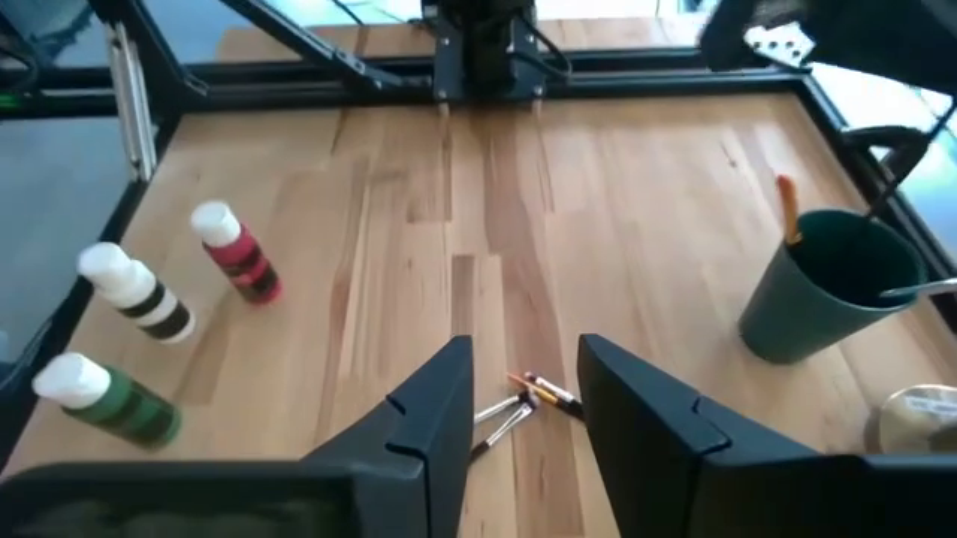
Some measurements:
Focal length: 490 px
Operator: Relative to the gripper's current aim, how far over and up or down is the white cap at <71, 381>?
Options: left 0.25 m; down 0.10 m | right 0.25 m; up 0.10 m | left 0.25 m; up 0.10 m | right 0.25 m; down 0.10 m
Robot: left 0.25 m; down 0.10 m
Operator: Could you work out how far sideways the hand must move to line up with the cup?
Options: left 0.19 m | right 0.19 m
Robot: right 0.19 m
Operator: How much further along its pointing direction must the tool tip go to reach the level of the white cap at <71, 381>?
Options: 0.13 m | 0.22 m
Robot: 0.13 m
